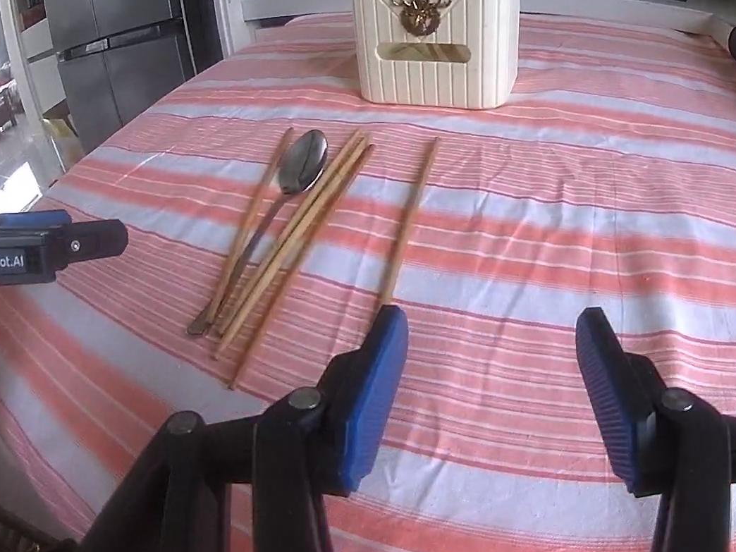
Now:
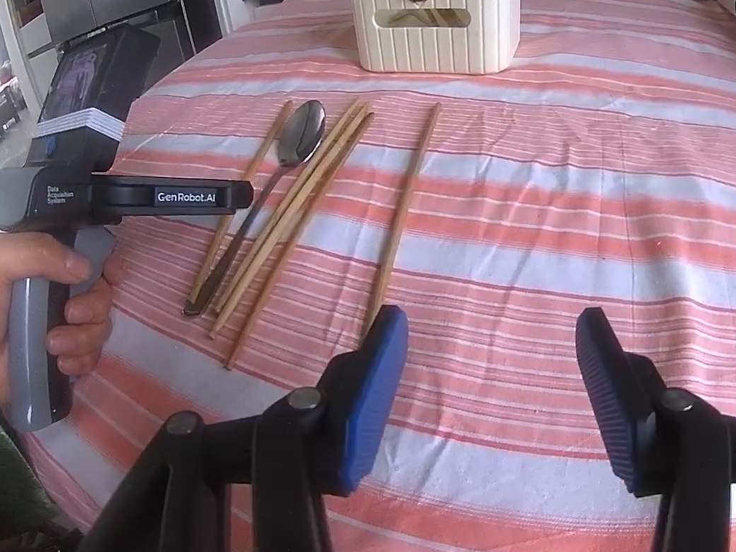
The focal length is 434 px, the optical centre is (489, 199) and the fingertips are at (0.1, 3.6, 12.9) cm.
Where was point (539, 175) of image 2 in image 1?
[534, 211]
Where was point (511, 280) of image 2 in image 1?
[505, 312]
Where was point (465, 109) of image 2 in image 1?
[463, 144]
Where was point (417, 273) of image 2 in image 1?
[416, 303]
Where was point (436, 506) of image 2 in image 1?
[433, 523]
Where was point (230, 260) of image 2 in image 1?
[234, 284]
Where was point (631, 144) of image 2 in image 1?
[623, 182]
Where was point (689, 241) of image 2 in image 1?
[677, 276]
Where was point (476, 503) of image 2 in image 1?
[472, 521]
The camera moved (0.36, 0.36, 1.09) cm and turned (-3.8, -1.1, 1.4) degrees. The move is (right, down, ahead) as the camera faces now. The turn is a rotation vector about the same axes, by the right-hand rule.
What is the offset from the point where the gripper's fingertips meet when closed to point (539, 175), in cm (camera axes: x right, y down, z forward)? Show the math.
Same point in image 1: (534, 211)
Lens distortion: small
Without the rotation = (534, 211) rotated by (3.8, 1.1, -1.4) degrees = (542, 181)
Disparity in y = 181 − 175 = 6 px, too small to triangulate
Estimated depth ≈ 28.6 cm
Right of the camera = (x − centre x) × depth ÷ focal length = (539 − 489) × 28.6 ÷ 434 = 3.3 cm
Down from the camera = (y − centre y) × depth ÷ focal length = (175 − 199) × 28.6 ÷ 434 = -1.6 cm
Offset = (right, down, depth) − fingertips = (3.3, -1.6, 28.6) − (0.1, 3.6, 12.9) = (3.2, -5.2, 15.7) cm
Between the fingers? no
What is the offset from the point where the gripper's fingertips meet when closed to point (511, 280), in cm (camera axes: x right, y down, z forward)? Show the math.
Same point in image 1: (505, 312)
Lens distortion: small
Without the rotation = (505, 312) rotated by (3.8, 1.1, -1.4) degrees = (515, 281)
Disparity in x = 515 − 511 = 4 px, too small to triangulate
Estimated depth ≈ 21.8 cm
Right of the camera = (x − centre x) × depth ÷ focal length = (511 − 489) × 21.8 ÷ 434 = 1.1 cm
Down from the camera = (y − centre y) × depth ÷ focal length = (280 − 199) × 21.8 ÷ 434 = 4.1 cm
Offset = (right, down, depth) − fingertips = (1.1, 4.1, 21.8) − (0.1, 3.6, 12.9) = (1.0, 0.5, 8.9) cm
Between the fingers? no
